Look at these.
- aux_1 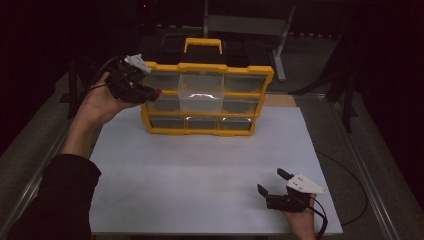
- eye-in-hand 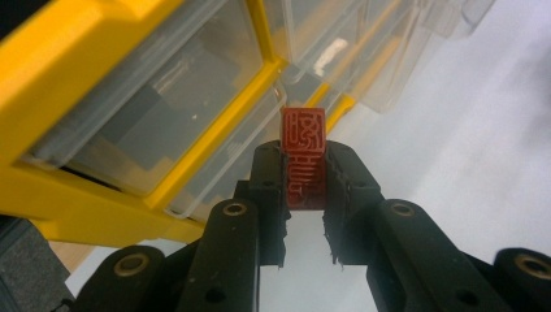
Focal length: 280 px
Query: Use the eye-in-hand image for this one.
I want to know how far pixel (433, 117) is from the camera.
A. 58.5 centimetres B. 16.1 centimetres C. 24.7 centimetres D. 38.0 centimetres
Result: D
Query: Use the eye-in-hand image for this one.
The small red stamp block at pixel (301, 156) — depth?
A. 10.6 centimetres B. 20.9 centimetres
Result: A
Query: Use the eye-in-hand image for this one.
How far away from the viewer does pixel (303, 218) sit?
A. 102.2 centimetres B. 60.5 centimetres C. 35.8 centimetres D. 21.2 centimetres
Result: C
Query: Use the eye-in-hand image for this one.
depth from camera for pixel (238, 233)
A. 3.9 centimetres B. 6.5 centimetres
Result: B
